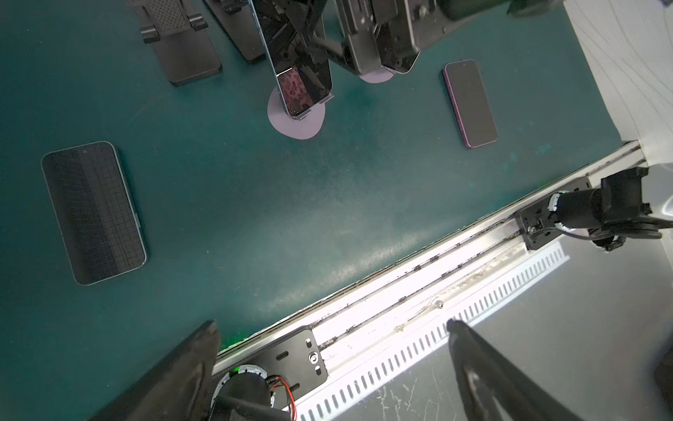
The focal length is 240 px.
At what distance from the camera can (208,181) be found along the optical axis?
12.21 inches

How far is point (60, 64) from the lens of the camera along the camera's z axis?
28.5 cm

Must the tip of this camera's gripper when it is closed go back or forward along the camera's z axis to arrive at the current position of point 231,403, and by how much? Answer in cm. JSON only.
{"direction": "forward", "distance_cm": 9.6}

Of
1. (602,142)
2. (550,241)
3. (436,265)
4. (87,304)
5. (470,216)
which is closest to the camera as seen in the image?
(87,304)

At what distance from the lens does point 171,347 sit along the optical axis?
0.920ft

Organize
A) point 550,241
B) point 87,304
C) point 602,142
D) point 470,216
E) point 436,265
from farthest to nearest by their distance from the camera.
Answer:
point 602,142 > point 550,241 > point 470,216 > point 436,265 > point 87,304

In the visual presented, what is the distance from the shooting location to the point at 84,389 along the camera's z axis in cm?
25.7

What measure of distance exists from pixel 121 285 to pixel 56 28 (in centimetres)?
30.7

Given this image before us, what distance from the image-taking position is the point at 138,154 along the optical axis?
294 mm

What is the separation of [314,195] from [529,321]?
1.368 ft

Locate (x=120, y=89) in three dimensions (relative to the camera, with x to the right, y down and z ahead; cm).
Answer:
(-26.8, -13.4, 29.8)

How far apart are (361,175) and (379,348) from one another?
9.33 inches

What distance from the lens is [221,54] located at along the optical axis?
0.333 meters

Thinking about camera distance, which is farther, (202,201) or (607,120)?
(607,120)

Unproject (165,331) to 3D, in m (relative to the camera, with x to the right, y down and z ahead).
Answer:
(-0.198, 0.144, 0.281)

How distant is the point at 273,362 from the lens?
29.2 cm

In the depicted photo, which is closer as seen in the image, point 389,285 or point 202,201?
point 202,201

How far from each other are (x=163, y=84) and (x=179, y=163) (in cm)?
10.2

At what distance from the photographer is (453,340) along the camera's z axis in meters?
0.093

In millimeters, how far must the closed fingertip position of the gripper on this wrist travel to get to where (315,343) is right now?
246

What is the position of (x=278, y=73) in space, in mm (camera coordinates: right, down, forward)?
(-55, -124, 243)

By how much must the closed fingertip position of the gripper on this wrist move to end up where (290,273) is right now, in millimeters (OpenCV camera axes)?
(-57, 39, 228)

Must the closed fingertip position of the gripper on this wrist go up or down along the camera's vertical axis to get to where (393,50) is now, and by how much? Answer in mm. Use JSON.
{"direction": "up", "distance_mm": 132}

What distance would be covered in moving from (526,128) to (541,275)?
257mm

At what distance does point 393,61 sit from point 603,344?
0.633 meters

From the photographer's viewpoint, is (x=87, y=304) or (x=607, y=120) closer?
(x=87, y=304)

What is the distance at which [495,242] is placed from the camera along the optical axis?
1.336ft
